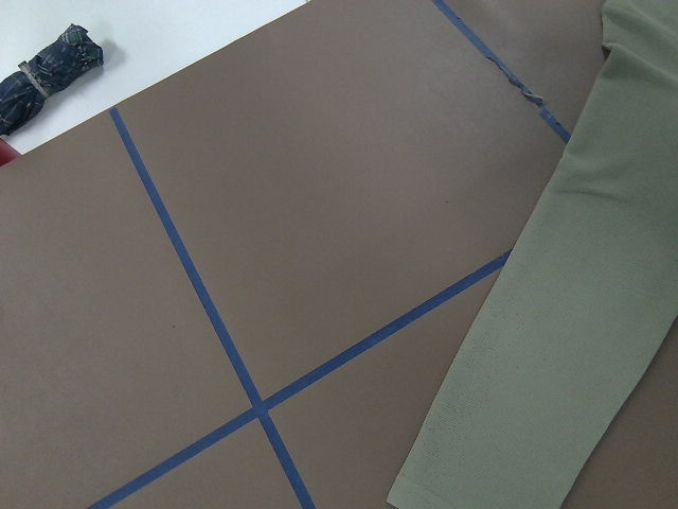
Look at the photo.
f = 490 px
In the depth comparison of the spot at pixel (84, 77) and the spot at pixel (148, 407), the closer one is the spot at pixel (148, 407).
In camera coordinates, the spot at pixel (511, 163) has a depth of 50.4 cm.
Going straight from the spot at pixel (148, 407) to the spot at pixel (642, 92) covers 58.9 cm.
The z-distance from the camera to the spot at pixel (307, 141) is 54.1 cm.
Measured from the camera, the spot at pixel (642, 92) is 51.5 cm away.
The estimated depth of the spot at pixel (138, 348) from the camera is 48.0 cm.
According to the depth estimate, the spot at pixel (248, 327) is 47.5 cm from the camera.
